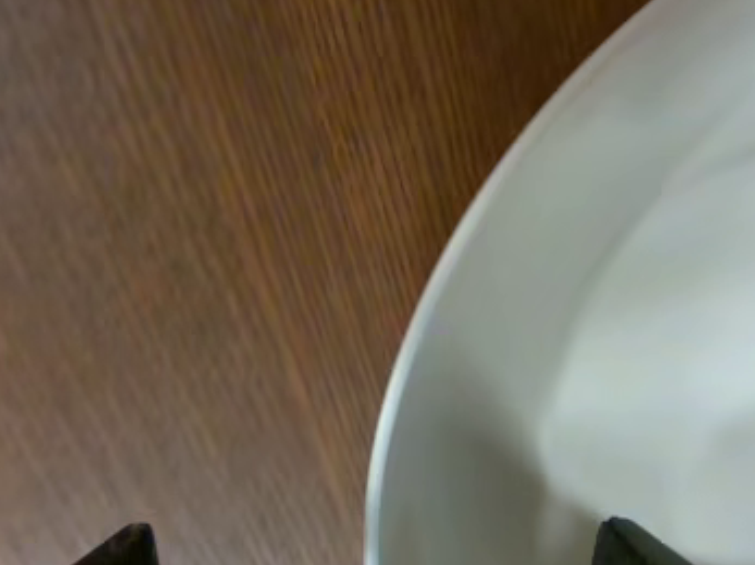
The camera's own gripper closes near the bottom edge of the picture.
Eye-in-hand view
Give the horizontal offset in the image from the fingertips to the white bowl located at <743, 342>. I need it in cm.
8.1 to the right
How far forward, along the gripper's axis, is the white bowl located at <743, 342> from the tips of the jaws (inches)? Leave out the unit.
2.7
